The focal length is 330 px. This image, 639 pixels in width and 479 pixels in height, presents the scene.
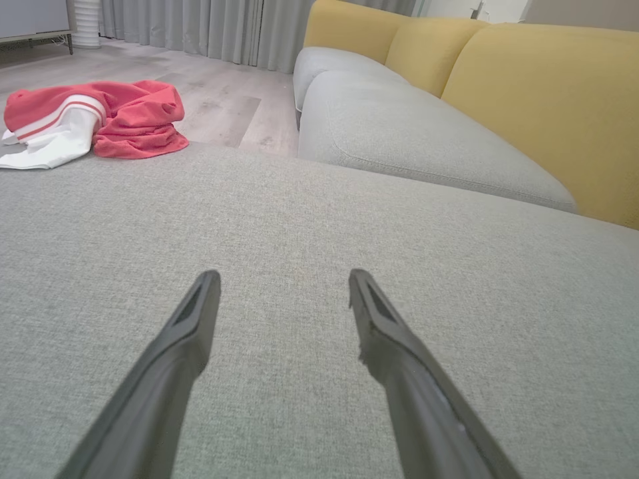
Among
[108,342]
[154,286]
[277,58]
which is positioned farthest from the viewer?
[277,58]

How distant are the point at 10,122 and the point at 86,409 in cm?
35.5

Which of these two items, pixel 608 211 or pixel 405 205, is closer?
pixel 405 205

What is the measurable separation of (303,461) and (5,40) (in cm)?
263.2

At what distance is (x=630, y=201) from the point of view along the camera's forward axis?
697 millimetres

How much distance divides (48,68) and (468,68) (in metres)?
2.376

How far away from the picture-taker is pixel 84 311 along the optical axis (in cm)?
16.8

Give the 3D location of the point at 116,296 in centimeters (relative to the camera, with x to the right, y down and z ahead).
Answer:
(-12.1, 3.4, 18.1)

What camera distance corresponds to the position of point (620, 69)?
0.769m

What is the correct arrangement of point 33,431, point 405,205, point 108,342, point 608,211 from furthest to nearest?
point 608,211, point 405,205, point 108,342, point 33,431

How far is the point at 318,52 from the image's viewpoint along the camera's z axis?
2.142 metres

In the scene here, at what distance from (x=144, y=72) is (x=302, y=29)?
1736 mm

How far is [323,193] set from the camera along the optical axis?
0.348 meters

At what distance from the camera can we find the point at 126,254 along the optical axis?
0.208m

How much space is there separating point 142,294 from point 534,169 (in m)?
0.844

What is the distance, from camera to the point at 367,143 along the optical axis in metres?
0.669

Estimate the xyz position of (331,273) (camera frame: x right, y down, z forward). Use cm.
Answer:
(0.8, 2.5, 24.0)

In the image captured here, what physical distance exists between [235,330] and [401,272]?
0.137 m

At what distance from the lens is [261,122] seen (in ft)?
5.954

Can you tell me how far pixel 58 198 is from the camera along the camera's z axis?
24.4 centimetres

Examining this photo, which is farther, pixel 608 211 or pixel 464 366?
pixel 608 211

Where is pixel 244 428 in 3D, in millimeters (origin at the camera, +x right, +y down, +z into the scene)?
(-35, 89, 146)

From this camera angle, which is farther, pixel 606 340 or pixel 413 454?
pixel 606 340
